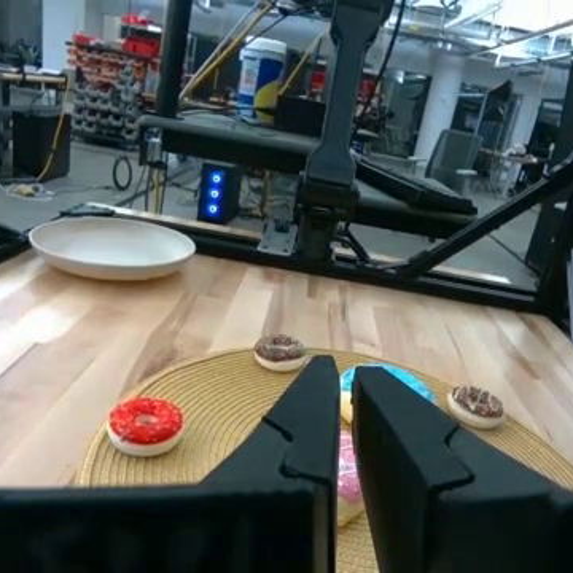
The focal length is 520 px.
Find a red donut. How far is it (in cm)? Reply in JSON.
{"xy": [145, 419], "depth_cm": 33.5}
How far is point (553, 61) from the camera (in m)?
3.921
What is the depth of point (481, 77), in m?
4.110
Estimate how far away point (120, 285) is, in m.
0.558
